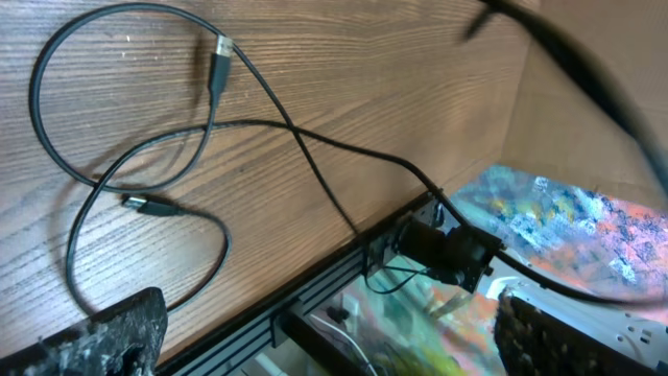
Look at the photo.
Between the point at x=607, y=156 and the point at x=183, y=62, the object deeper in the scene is the point at x=607, y=156.
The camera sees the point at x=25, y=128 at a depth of 19.5 centimeters.
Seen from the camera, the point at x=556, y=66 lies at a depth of 79.6 centimeters.
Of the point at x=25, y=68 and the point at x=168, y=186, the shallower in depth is the point at x=25, y=68.
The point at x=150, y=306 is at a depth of 8.8 centimeters.
